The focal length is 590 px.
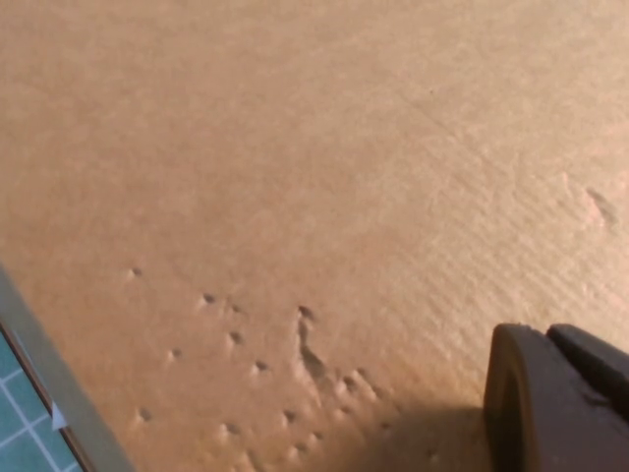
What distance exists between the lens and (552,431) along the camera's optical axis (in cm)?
7.8

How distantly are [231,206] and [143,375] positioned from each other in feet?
0.140

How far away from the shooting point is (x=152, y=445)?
0.101 metres

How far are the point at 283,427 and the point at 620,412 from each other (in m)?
0.054

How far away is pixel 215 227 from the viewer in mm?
129

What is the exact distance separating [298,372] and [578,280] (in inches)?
2.74

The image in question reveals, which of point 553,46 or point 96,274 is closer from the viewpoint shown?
point 96,274

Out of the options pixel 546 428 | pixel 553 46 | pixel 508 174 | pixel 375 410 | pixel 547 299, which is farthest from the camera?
pixel 553 46

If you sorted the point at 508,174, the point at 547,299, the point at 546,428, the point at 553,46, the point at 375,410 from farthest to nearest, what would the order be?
the point at 553,46
the point at 508,174
the point at 547,299
the point at 375,410
the point at 546,428

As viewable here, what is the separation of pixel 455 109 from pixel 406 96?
0.046ft

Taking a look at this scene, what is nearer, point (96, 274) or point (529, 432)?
point (529, 432)

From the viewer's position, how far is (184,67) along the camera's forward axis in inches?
6.19

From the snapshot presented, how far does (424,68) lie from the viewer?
0.172m

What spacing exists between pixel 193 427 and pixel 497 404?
5.5 cm

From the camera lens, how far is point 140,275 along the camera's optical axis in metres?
0.119

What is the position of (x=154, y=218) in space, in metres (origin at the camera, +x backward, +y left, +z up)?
(-0.128, 0.033, 0.005)

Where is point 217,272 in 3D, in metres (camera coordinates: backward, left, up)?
(-0.123, 0.019, -0.006)

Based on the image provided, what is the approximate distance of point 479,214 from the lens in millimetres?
143

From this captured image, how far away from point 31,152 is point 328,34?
0.088 meters

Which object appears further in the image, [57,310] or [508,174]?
[508,174]

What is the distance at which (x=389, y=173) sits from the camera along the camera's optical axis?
0.146 m

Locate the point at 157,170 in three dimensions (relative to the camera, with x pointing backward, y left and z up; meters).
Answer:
(-0.136, 0.034, 0.017)

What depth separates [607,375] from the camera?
0.093m
